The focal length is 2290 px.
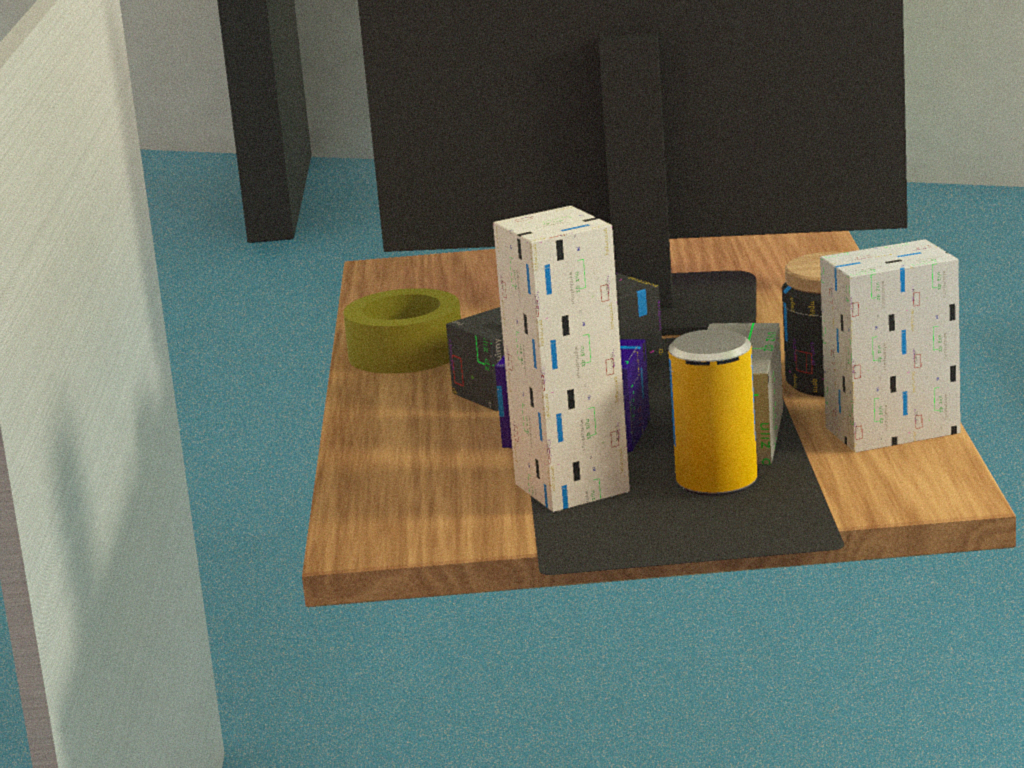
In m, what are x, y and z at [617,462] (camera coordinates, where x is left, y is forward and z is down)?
(-0.085, 1.856, 0.064)

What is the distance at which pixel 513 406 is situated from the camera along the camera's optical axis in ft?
6.132

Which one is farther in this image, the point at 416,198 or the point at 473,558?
the point at 416,198

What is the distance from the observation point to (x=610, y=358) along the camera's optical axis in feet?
5.987

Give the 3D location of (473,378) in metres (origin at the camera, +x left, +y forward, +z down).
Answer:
(0.035, 2.079, -0.005)

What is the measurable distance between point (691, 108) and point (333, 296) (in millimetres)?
2255

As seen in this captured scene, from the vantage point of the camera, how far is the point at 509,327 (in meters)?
1.840

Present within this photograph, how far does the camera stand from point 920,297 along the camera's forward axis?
74.00 inches

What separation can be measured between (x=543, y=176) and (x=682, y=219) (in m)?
0.143

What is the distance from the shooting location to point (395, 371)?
2181mm

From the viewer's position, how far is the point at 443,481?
1.923m

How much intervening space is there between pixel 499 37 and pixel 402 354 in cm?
32.3

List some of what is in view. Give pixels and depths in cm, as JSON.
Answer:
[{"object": "monitor", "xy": [638, 126], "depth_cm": 220.4}]

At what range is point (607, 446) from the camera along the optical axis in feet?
6.060

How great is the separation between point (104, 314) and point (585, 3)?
0.548m

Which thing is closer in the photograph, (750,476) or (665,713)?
(750,476)

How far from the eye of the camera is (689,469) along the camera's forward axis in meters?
1.845

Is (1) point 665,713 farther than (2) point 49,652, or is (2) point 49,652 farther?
(1) point 665,713
